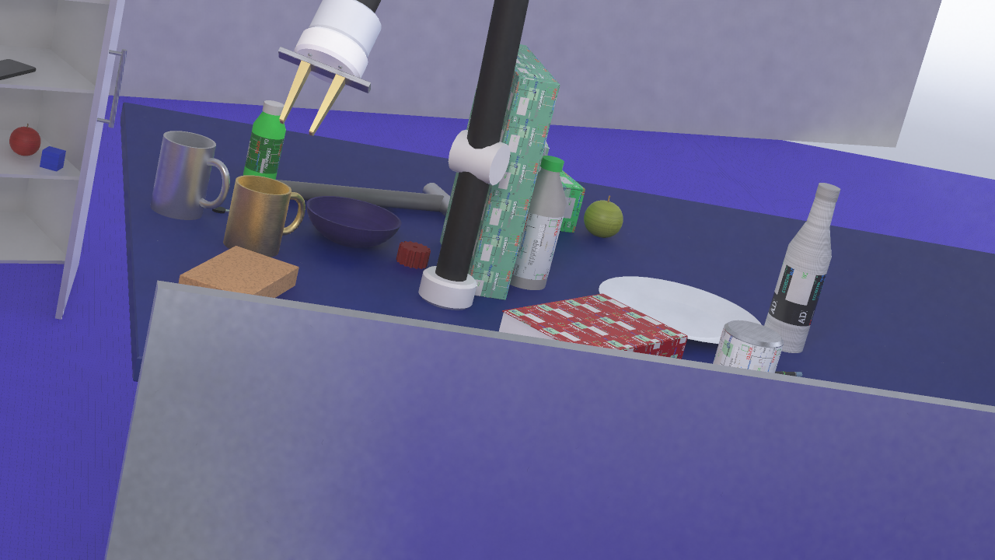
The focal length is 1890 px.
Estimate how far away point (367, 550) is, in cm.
197.1
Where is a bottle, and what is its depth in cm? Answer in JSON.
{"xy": [266, 142], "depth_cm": 271.2}
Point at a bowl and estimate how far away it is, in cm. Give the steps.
Location: (352, 221)
Edges: (308, 214), (395, 231)
Size in the image = √((395 - 308)² + (231 - 214)²) = 89 px
Real size ≈ 11.9 cm
Depth = focal length × real size / size in the image = 1890 × 11.9 / 89 = 252.7 cm
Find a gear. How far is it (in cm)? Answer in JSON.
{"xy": [413, 254], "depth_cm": 252.7}
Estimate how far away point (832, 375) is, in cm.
252.8
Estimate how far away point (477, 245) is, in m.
2.46
